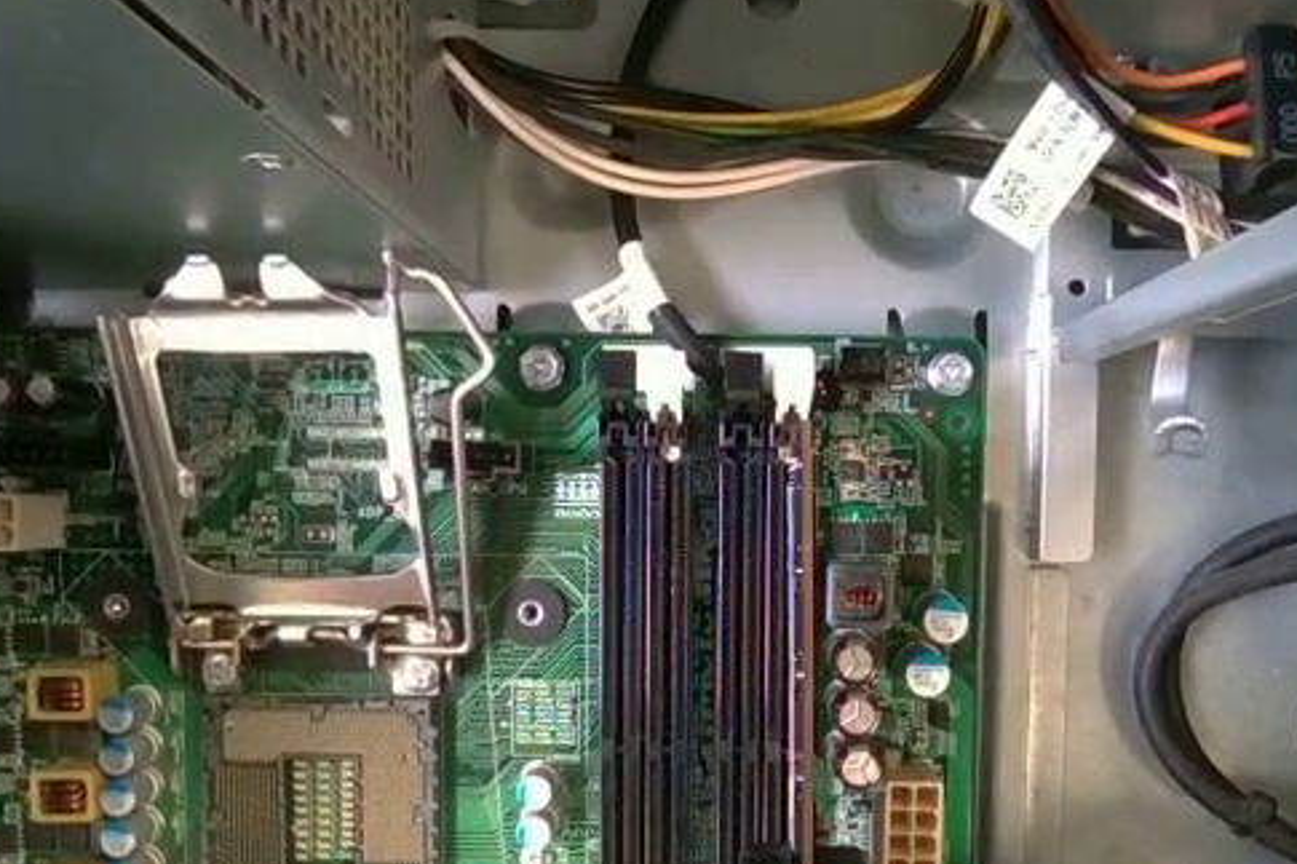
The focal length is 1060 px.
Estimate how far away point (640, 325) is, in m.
0.187
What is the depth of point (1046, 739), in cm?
20.5
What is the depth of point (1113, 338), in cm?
16.1
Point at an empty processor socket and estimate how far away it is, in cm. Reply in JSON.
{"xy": [324, 811], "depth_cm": 19.0}
